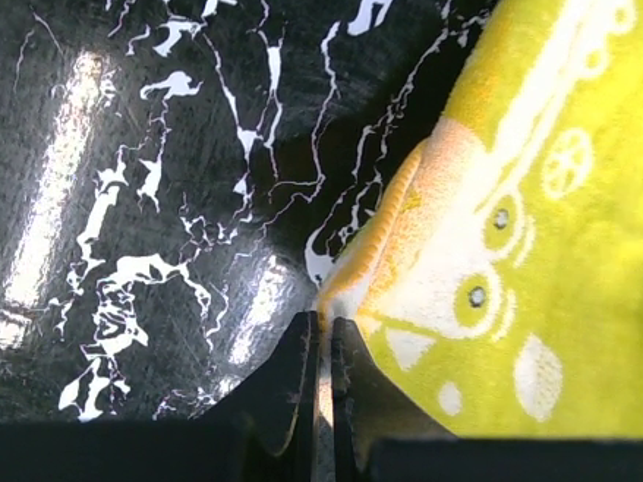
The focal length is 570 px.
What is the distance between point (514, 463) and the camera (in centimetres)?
3.2

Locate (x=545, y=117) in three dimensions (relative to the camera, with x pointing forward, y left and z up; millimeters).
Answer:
(235, -93, 51)

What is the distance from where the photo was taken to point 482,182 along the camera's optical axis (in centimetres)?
22.0

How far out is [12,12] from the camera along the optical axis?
0.21 meters

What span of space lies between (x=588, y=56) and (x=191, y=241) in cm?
18.6

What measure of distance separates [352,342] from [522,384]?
0.17 m

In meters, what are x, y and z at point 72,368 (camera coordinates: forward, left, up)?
(0.253, 0.110, -0.056)

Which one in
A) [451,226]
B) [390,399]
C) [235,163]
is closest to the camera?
[390,399]

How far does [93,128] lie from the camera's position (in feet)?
0.74

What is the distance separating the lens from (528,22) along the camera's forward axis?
215 millimetres

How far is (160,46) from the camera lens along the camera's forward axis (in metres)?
0.22

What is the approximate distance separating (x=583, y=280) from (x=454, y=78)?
0.11 meters

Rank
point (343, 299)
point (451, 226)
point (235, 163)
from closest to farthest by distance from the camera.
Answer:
point (343, 299) < point (451, 226) < point (235, 163)

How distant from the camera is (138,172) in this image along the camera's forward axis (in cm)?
23.5

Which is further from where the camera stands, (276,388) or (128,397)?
(128,397)

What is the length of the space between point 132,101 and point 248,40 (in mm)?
52

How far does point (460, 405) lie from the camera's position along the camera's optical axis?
9.52 inches

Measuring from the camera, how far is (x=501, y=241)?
240 mm

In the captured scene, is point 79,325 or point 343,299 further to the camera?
point 79,325

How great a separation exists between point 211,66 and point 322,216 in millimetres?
77

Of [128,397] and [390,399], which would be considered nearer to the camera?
[390,399]

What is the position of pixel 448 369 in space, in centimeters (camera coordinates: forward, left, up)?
(23.6, -5.3, -5.4)

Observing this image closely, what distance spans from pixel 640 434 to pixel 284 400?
0.27 m
